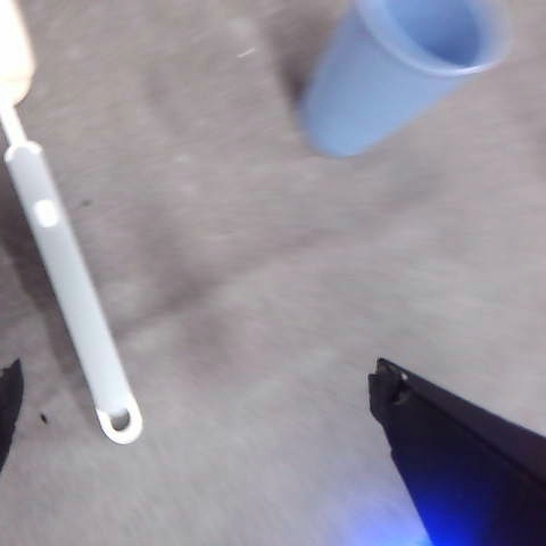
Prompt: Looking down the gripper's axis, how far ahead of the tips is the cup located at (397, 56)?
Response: 174 mm.

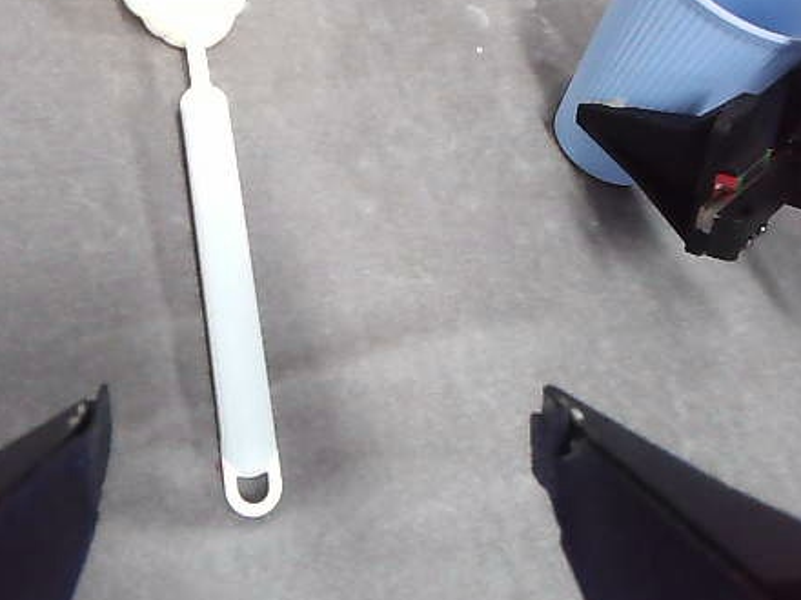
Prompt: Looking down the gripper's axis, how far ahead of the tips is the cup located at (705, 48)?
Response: 192 mm.

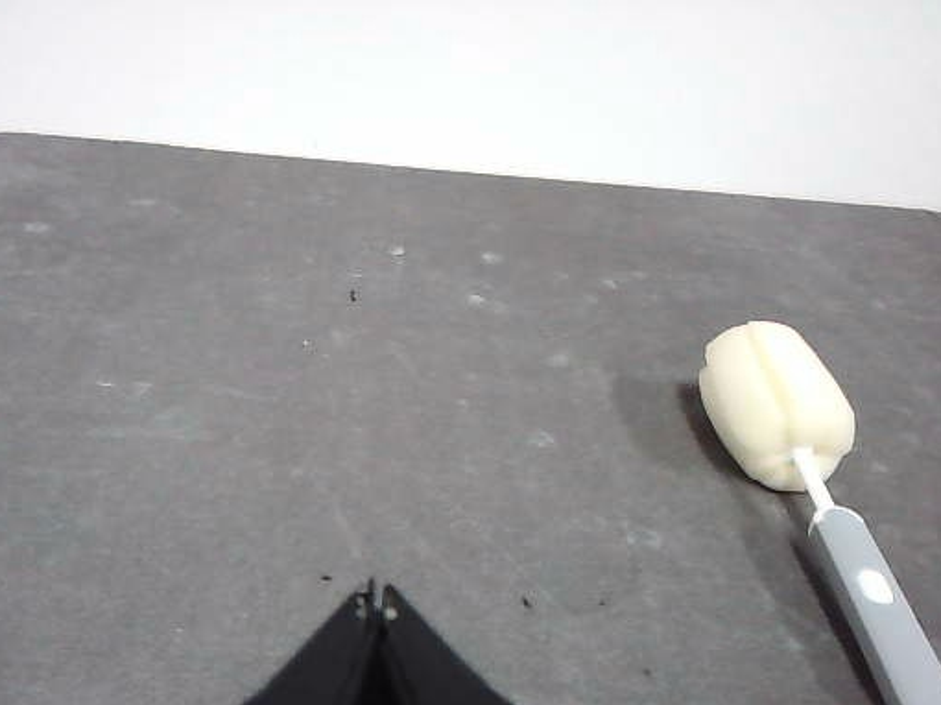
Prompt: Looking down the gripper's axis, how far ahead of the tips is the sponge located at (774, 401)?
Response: 233 mm.

